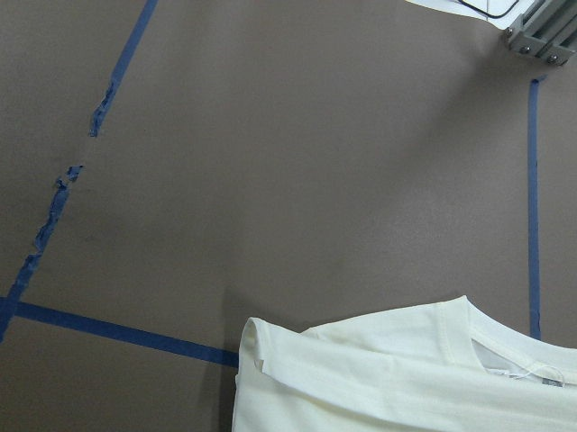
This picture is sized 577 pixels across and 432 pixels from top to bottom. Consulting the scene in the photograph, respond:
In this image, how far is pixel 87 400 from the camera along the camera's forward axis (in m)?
0.278

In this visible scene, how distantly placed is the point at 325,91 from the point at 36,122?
9.83 inches

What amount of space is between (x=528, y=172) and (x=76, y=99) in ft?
1.371

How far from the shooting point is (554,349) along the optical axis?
34.5 centimetres

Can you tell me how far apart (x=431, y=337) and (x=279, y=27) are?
1.049 ft

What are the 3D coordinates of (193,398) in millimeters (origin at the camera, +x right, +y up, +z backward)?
(-66, -124, -289)

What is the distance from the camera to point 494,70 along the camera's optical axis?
17.45 inches

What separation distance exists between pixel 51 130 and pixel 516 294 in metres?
0.410

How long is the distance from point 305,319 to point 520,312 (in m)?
0.186

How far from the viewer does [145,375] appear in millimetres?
289

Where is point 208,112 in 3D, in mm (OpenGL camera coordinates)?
(-70, 93, -369)

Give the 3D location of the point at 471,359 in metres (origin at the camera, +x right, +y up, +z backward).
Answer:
(0.144, -0.112, -0.331)

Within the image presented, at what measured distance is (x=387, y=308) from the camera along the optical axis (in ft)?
1.098

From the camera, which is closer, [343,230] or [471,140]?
[343,230]

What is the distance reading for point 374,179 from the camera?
1.224 feet

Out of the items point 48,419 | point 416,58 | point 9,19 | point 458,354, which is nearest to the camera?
point 48,419

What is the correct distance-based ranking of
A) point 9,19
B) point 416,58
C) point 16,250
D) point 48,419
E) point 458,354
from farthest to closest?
point 416,58
point 9,19
point 458,354
point 16,250
point 48,419

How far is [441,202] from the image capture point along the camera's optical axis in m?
0.377

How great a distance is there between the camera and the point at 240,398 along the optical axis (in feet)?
0.963

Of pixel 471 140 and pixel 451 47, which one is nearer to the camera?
pixel 471 140

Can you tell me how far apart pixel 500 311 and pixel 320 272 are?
156mm

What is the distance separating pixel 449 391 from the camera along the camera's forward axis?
31.9 centimetres

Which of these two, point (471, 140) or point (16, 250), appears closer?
point (16, 250)
